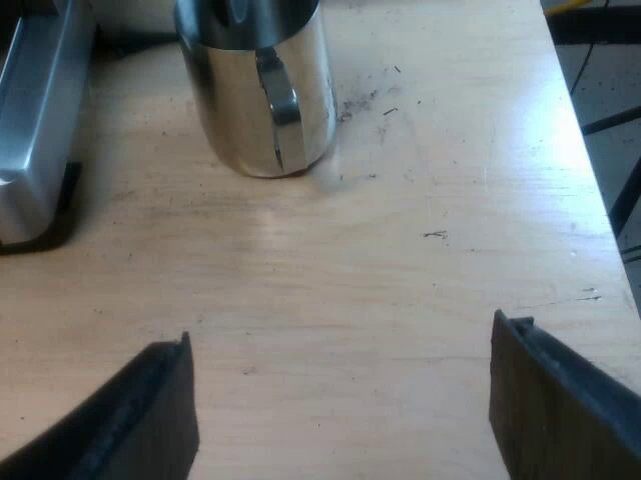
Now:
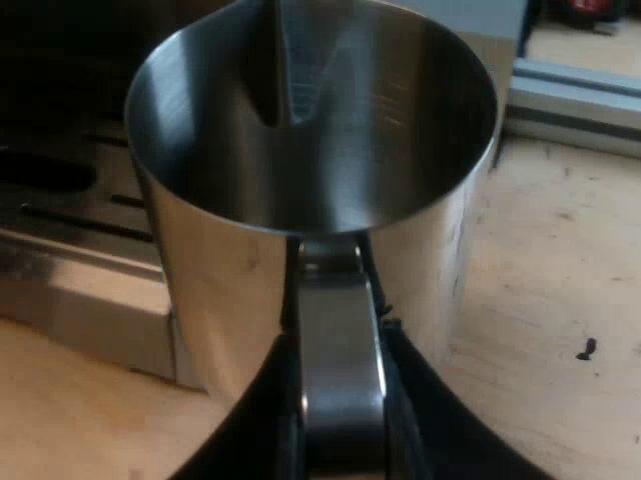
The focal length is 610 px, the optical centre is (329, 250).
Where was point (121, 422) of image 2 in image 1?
out of view
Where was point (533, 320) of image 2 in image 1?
hidden
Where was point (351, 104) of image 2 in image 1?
out of view
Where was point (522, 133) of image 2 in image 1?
out of view
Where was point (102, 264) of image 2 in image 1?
out of view
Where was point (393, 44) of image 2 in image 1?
out of view
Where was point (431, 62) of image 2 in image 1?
out of view
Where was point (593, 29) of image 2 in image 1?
out of view
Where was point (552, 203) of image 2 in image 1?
hidden
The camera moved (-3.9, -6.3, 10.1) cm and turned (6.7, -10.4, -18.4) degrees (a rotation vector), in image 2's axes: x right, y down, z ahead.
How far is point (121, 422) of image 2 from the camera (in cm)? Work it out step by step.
Match in image 1: out of view, so can't triangulate
Depth ≈ 25.7 cm
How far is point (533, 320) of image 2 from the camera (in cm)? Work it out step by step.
Match in image 1: hidden, so can't triangulate
Depth ≈ 28.4 cm
